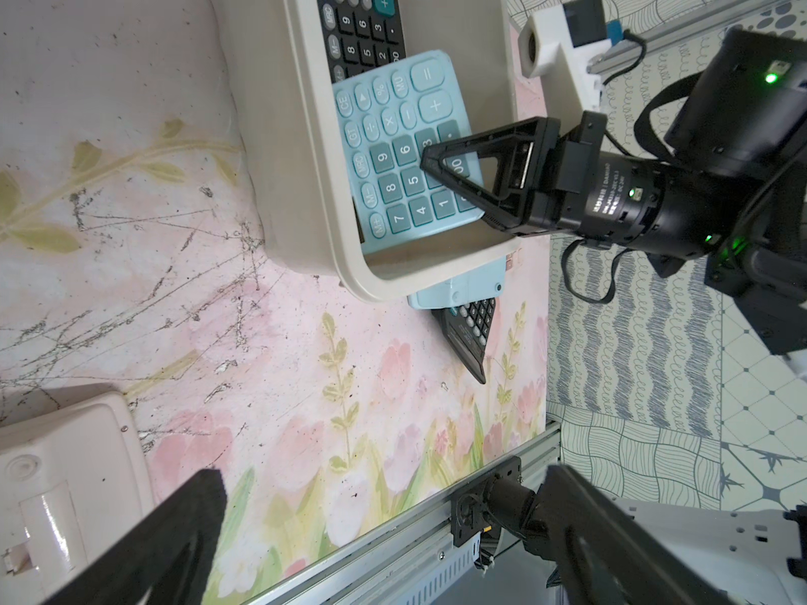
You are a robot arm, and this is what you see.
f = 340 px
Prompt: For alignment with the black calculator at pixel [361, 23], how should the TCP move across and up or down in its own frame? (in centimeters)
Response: Left: 1.9 centimeters; up: 15.1 centimeters

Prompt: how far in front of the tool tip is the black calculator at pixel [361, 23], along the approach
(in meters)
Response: About 0.300 meters

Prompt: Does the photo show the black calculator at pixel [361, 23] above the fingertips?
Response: Yes

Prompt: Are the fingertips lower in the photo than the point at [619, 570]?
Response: No

